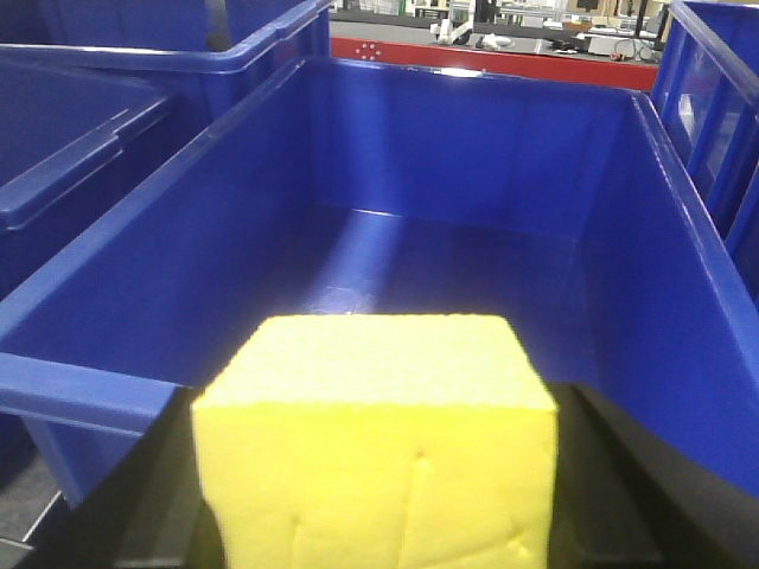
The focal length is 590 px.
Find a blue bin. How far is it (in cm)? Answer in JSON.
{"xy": [327, 196], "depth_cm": 69.3}
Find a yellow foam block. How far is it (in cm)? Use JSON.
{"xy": [364, 441], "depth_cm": 7.4}
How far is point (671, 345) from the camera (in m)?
0.364
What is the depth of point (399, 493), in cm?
7.7
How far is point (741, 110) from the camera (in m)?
0.612
